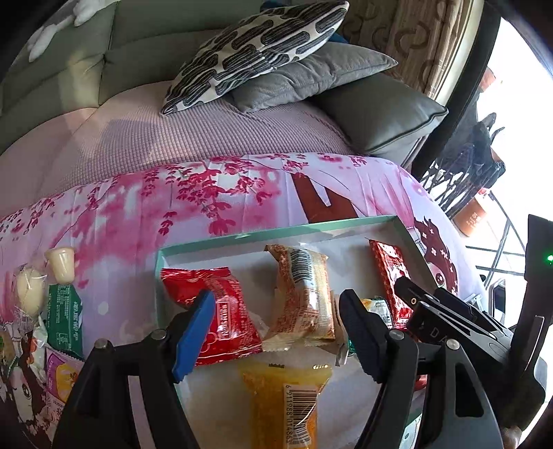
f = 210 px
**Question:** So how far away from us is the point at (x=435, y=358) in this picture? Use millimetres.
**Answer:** about 57 mm

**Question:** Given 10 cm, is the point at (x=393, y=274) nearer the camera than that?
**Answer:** no

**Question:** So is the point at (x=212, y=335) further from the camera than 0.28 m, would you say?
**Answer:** no

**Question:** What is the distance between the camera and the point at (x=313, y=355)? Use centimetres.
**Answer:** about 16.8 cm

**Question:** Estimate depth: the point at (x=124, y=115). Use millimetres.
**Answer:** about 323 mm

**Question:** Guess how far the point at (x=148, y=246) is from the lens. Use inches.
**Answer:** about 7.9 in

